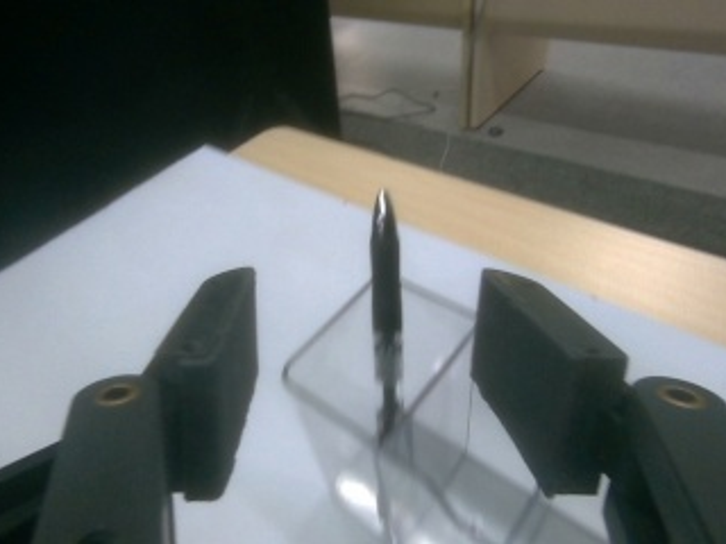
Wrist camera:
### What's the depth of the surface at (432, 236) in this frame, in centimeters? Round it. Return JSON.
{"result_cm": 37}

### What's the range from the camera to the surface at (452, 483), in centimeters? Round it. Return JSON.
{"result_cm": 24}

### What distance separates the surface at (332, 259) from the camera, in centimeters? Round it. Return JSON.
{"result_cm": 36}

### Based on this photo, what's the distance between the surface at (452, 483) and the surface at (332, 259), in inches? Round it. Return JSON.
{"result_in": 7}

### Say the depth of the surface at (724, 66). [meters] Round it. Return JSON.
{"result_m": 1.93}

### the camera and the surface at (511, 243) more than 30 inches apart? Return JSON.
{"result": false}

